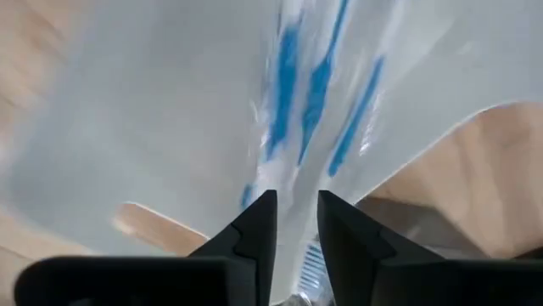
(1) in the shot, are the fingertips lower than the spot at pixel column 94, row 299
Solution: no
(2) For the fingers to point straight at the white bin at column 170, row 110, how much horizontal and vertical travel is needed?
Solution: 7.2 centimeters left; 2.2 centimeters up
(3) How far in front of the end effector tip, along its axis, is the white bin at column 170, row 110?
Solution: 6.9 centimeters
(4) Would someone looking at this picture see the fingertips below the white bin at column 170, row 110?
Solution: yes
